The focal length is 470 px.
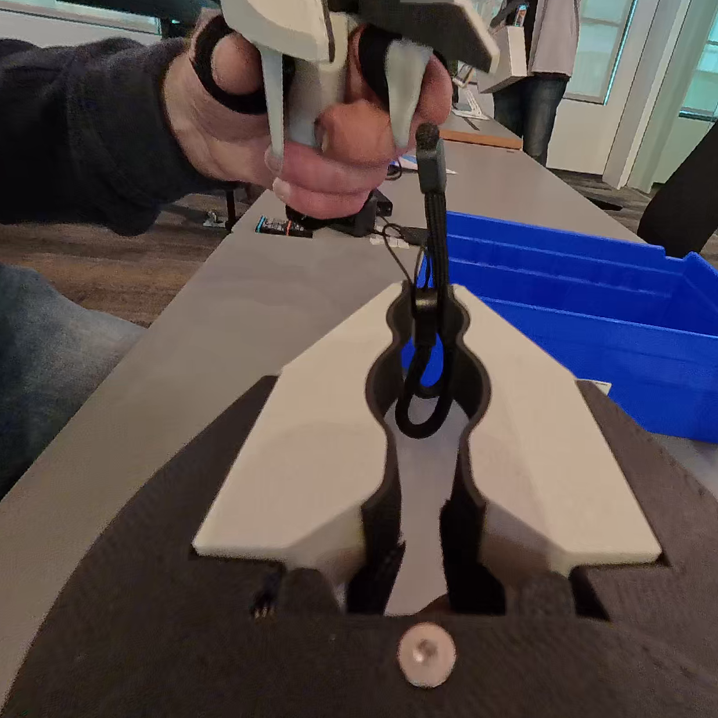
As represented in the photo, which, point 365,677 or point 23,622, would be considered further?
point 23,622

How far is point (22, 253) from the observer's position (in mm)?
2208

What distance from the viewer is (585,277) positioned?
491mm

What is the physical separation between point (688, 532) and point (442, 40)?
0.528 ft

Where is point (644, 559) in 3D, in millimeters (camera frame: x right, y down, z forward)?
(39, 27, 60)

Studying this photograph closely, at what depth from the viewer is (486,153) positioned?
60.91 inches

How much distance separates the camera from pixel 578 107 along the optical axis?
14.650 feet

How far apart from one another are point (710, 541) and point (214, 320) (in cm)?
45.4

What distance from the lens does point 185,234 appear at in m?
2.52

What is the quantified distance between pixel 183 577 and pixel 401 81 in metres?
0.19

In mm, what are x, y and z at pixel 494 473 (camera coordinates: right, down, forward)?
(22, 18, 73)

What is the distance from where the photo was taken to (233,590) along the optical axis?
0.06m

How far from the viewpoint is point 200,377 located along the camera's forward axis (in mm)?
396

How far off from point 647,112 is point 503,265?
16.874ft

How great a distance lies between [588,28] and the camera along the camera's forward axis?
4.12 metres

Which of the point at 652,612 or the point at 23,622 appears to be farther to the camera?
the point at 23,622

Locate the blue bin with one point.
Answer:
[652,319]
